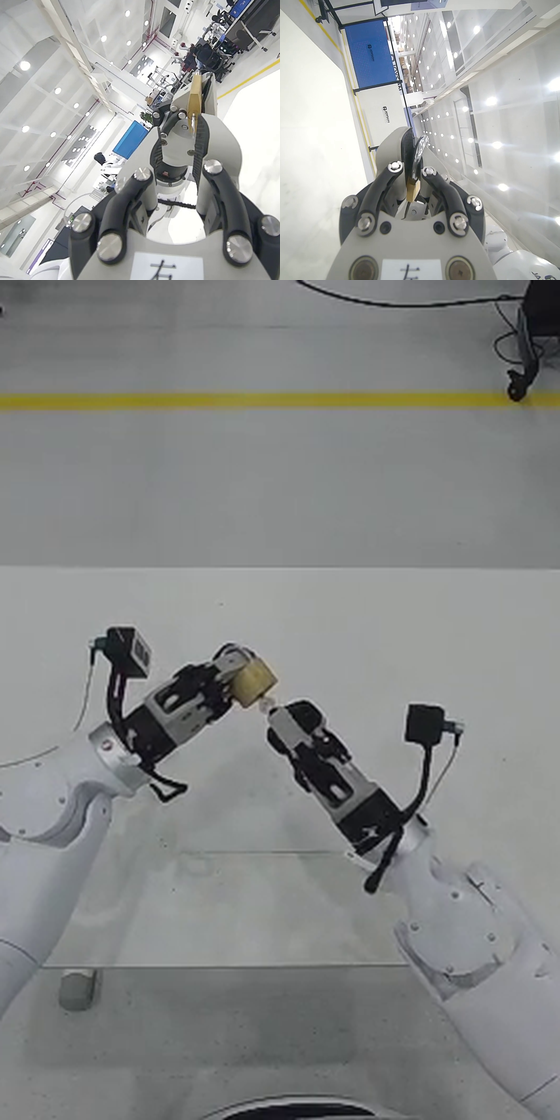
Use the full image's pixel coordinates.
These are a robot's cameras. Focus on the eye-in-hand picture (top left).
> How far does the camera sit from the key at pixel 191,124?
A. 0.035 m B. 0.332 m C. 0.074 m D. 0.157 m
D
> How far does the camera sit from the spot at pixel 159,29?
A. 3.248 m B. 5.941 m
B
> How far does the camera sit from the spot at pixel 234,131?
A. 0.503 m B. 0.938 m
A
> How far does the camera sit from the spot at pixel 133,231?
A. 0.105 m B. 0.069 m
B
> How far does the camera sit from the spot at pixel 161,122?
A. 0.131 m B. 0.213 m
B
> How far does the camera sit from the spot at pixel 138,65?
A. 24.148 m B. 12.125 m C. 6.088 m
C
